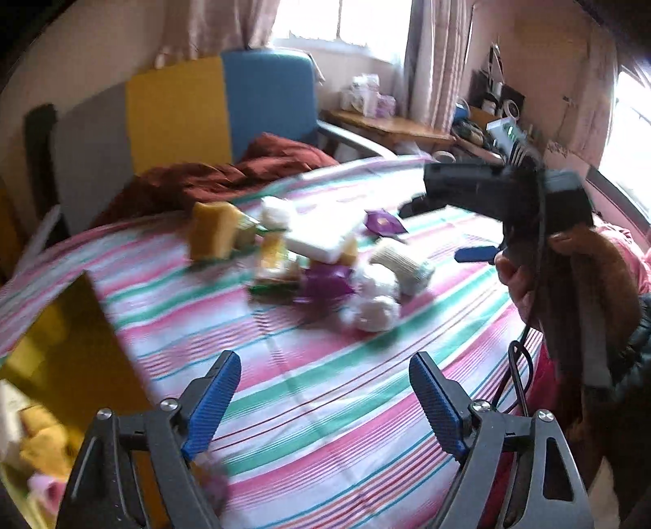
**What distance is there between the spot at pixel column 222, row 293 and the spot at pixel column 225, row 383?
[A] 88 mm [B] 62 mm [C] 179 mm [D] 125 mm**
[C]

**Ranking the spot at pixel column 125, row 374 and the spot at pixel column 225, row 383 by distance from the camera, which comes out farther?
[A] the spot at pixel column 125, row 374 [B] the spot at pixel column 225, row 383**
[A]

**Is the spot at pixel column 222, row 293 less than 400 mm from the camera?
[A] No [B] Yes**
[B]

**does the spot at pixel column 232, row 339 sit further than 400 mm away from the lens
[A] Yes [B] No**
[B]

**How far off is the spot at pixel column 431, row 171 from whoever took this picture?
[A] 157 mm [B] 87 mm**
[A]

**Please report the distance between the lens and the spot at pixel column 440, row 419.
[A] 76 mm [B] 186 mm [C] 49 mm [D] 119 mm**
[A]

